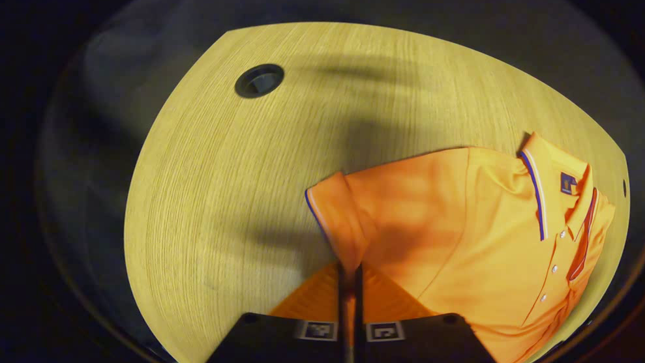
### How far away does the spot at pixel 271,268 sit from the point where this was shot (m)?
0.154 meters.

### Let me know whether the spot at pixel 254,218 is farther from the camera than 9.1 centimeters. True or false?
True.

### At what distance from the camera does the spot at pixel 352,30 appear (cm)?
20.3 centimeters.

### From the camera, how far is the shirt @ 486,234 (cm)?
12.7 centimeters.

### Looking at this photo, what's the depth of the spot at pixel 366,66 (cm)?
18.5 centimeters.

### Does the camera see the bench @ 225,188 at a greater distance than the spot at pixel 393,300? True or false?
True.

